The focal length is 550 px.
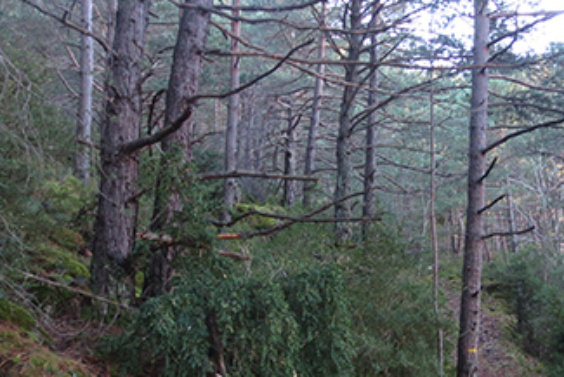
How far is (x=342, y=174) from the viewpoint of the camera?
11.4 m

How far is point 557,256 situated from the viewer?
18190 millimetres

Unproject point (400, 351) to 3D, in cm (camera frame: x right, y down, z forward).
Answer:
(172, 234, 780)

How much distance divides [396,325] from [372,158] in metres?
5.59

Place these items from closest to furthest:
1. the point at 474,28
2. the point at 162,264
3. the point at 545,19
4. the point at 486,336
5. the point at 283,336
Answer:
the point at 283,336 < the point at 162,264 < the point at 545,19 < the point at 474,28 < the point at 486,336

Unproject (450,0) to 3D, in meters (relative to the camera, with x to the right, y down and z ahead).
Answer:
(2.79, -3.11, 8.71)

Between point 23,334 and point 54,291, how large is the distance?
97 cm

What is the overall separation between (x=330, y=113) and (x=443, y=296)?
1596cm

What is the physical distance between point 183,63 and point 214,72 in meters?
12.0

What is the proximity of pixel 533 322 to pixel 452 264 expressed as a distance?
18.9 ft

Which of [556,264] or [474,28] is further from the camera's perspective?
[556,264]

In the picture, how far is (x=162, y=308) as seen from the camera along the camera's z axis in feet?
13.3

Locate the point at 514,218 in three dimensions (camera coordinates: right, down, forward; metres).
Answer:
(13.86, 1.78, 30.96)

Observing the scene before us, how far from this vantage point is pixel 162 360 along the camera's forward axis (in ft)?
14.5

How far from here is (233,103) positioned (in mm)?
12685

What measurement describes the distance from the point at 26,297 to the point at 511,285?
644 inches

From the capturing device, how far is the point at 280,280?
177 inches

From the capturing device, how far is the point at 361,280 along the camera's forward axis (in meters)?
7.77

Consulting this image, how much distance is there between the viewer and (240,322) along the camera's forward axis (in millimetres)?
4071

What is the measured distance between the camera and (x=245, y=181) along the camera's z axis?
18.7 m

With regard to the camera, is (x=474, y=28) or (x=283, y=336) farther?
(x=474, y=28)

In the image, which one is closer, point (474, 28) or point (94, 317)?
point (94, 317)

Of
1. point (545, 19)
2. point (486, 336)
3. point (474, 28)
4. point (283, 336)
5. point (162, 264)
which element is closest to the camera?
point (283, 336)
